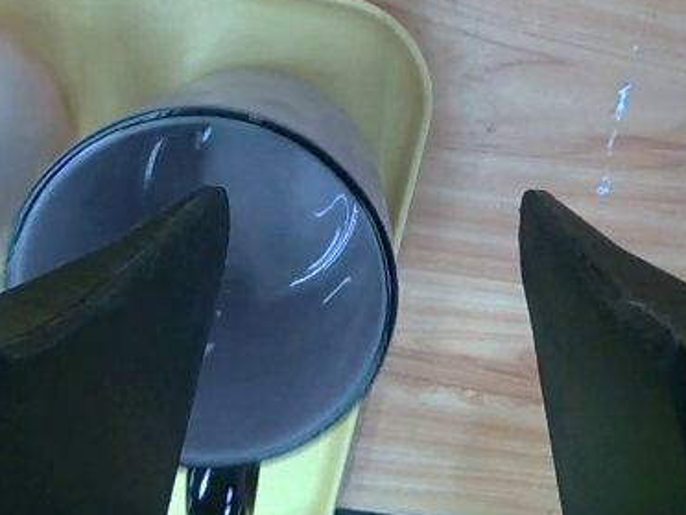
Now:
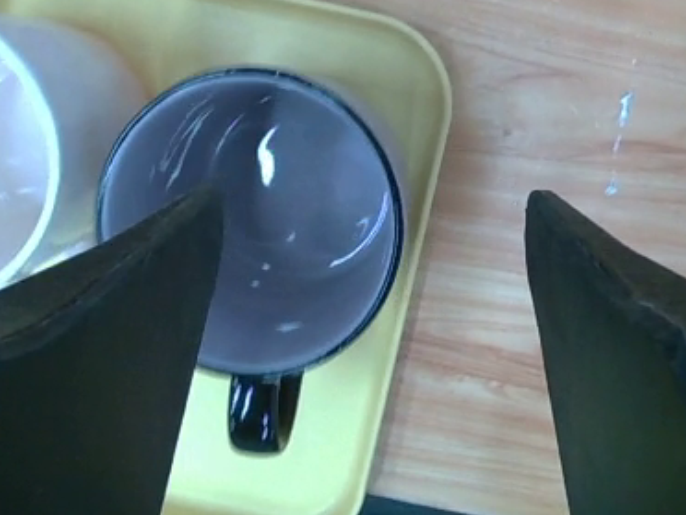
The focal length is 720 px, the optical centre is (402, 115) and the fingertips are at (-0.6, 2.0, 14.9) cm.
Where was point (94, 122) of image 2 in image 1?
out of view
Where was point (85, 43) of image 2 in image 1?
out of view
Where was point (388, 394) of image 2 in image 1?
[359, 411]
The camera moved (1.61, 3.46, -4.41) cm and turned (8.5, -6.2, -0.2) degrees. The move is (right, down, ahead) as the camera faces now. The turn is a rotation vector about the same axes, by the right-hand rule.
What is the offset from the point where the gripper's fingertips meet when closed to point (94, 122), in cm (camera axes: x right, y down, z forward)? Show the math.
Same point in image 1: out of view, so can't triangulate
Depth by eye ≈ 22.4 cm
Right of the camera = (x − centre x) × depth / focal length = (94 − 402) × 22.4 / 720 = -9.6 cm
Down from the camera = (y − centre y) × depth / focal length = (122 − 115) × 22.4 / 720 = 0.2 cm
From the fingertips = (right, down, depth) − fingertips = (-9.6, 0.2, 22.4) − (-0.6, 2.0, 14.9) = (-9.0, -1.8, 7.5) cm
Would closing now pinch that exact spot? no
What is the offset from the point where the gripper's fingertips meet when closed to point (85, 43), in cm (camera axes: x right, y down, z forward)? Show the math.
Same point in image 1: out of view, so can't triangulate
Depth by eye ≈ 25.7 cm
Right of the camera = (x − centre x) × depth / focal length = (85 − 402) × 25.7 / 720 = -11.3 cm
Down from the camera = (y − centre y) × depth / focal length = (43 − 115) × 25.7 / 720 = -2.6 cm
From the fingertips = (right, down, depth) − fingertips = (-11.3, -2.6, 25.7) − (-0.6, 2.0, 14.9) = (-10.7, -4.6, 10.8) cm
Would closing now pinch that exact spot? no
